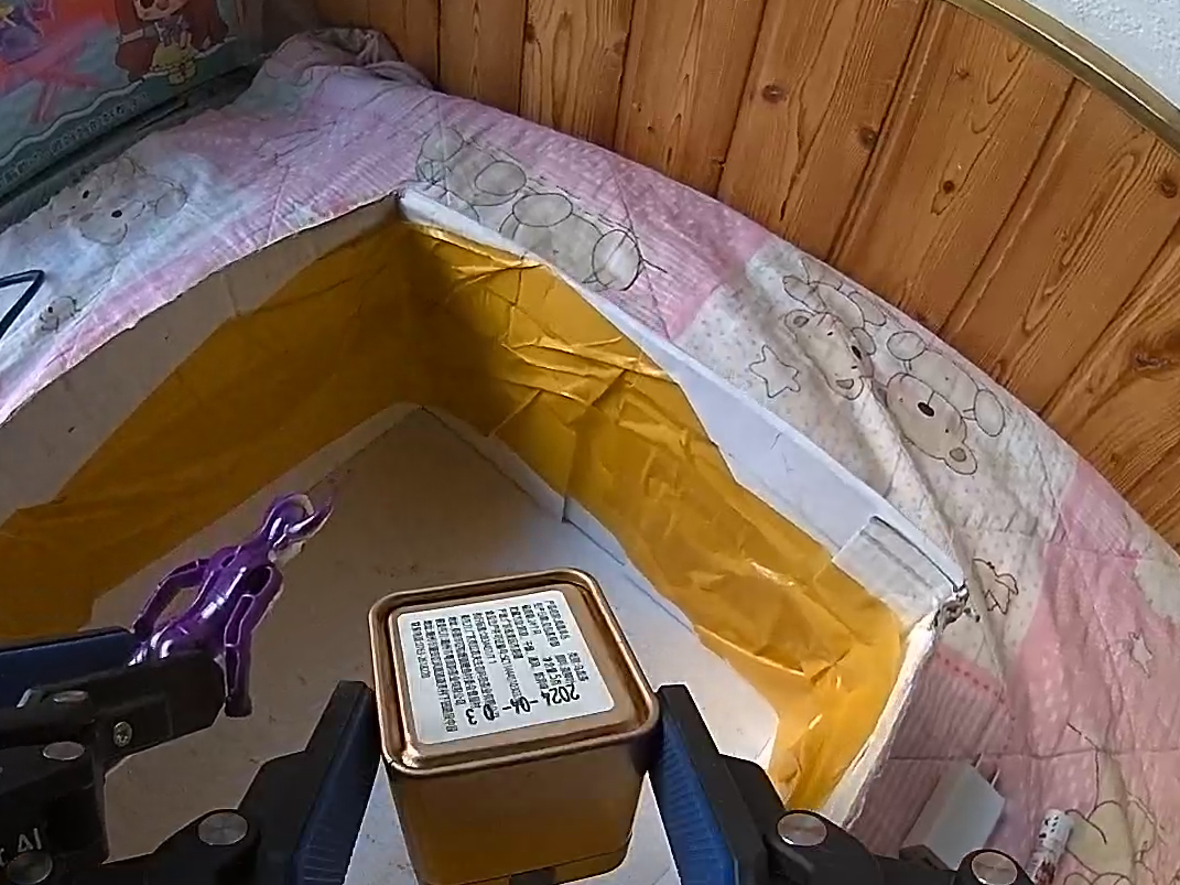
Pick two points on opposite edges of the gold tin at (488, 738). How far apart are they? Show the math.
Physical size ≈ 4.6 cm
Opposite edges: (384, 755), (657, 712)
Apparent size = √((657 - 384)² + (755 - 712)²) = 276 px
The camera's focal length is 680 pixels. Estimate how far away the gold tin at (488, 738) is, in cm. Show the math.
Depth = focal length · physical size / apparent size = 680 · 4.6 / 276 = 11.3 cm
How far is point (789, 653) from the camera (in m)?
0.222
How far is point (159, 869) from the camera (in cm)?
6.7
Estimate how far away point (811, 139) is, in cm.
34.5
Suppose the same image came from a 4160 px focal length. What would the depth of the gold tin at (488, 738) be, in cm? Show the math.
Depth = focal length · physical size / apparent size = 4160 · 4.6 / 276 = 69.3 cm
